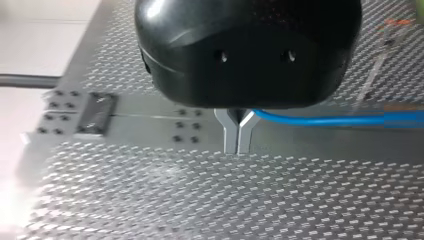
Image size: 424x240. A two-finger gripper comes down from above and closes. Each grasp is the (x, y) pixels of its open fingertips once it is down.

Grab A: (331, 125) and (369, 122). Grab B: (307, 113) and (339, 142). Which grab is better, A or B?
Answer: B

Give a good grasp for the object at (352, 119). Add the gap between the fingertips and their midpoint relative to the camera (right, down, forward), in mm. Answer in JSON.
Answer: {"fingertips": [[334, 112], [343, 140]], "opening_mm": 59, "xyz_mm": [212, -6, 524]}

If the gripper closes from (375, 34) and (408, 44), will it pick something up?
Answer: Yes

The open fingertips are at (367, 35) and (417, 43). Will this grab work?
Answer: Yes

